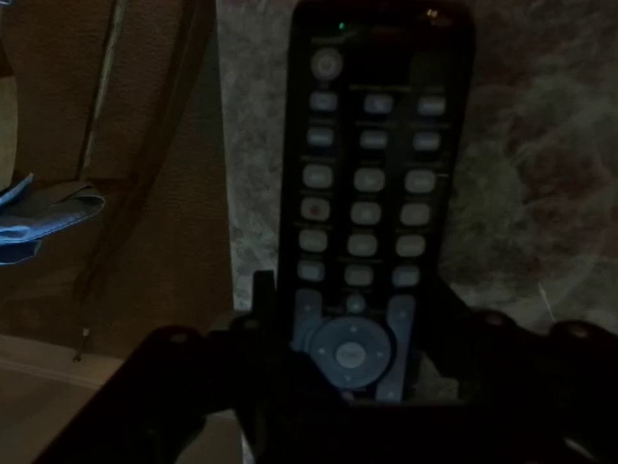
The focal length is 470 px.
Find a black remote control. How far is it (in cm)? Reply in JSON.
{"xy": [380, 53], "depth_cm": 12.1}
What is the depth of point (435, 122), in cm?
12.5
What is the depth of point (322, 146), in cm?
13.1
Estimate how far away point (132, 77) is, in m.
0.76
